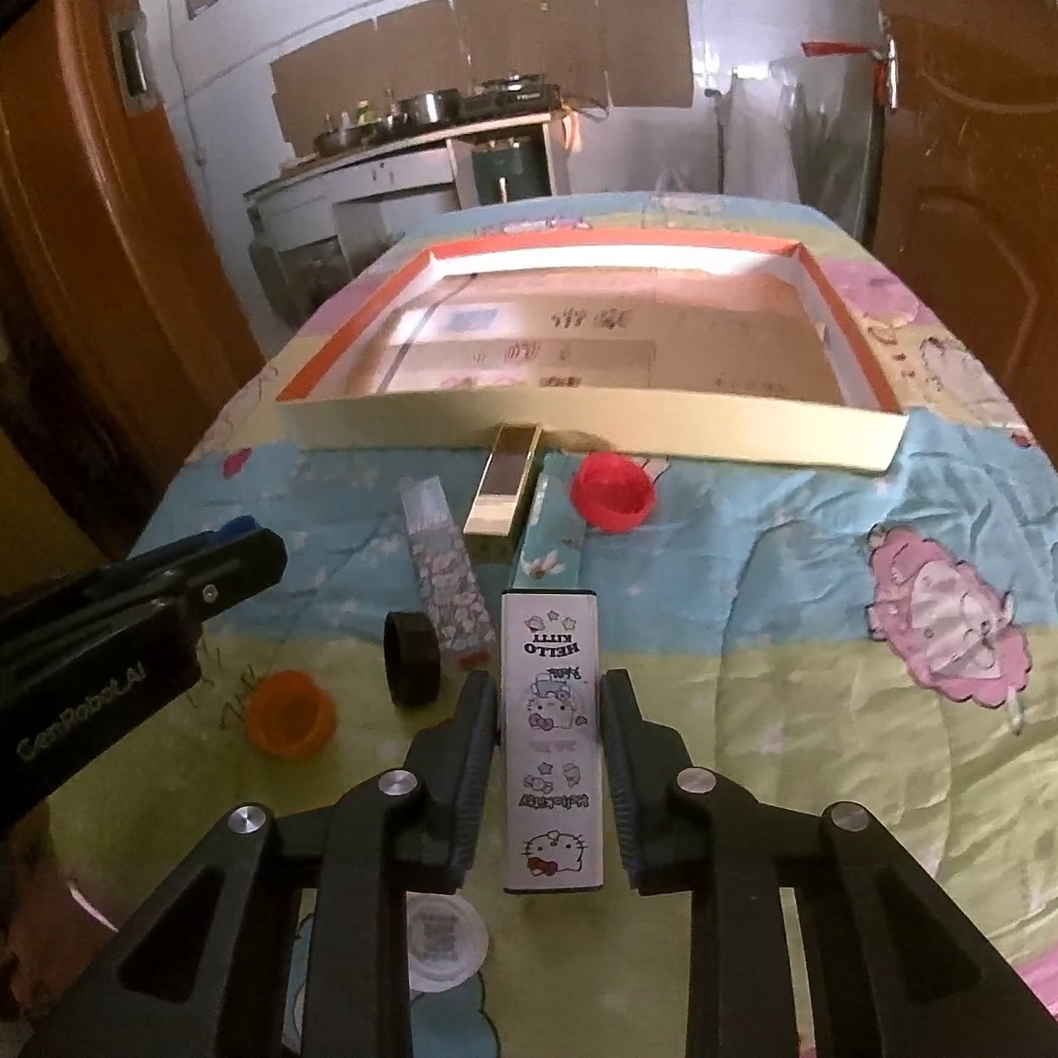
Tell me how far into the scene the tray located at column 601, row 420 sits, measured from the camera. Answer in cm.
20.0 centimetres.
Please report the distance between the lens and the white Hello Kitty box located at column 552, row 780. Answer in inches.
4.3 inches.
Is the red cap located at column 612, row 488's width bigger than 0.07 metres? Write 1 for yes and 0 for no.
0
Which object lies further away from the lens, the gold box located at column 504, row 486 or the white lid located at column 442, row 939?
The gold box.
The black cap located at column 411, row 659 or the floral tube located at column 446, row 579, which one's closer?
The black cap.
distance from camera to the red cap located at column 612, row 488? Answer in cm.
18.4 centimetres.
